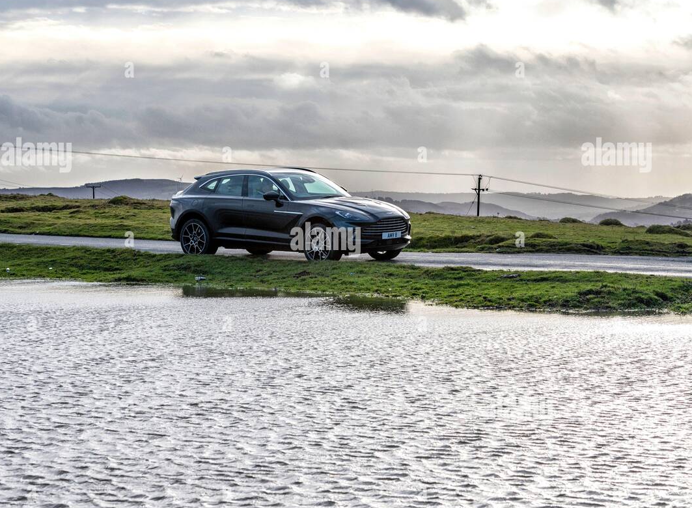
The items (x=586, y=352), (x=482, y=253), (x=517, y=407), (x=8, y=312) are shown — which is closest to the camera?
(x=517, y=407)

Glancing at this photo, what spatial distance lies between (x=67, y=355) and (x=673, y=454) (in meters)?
5.70

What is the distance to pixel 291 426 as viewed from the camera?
242 inches

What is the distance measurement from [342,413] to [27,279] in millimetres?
14216

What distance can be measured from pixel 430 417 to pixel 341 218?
40.4 feet

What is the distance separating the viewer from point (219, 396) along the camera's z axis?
710 centimetres

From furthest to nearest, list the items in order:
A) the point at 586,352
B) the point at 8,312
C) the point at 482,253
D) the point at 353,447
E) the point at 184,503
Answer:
the point at 482,253
the point at 8,312
the point at 586,352
the point at 353,447
the point at 184,503

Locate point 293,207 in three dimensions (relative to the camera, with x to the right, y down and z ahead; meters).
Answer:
(-1.02, -0.90, 19.11)

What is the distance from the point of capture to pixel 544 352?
30.7ft

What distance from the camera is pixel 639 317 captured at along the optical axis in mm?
12278

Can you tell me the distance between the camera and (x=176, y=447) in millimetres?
5623

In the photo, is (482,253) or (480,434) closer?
(480,434)

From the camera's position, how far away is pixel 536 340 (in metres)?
10.2

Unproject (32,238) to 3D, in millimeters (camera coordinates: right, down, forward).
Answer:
(-9709, -474, 30269)

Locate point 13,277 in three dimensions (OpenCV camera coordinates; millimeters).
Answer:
(-6736, 468, 19827)

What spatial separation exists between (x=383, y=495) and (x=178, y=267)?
14953 millimetres

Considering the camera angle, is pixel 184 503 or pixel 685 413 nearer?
pixel 184 503

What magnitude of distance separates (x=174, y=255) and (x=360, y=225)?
4.41m

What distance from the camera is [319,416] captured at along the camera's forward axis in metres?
6.44

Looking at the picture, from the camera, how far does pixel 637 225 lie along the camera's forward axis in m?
45.9

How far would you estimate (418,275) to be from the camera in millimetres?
17089

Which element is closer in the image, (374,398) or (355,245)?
(374,398)

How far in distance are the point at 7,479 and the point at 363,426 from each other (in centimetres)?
220
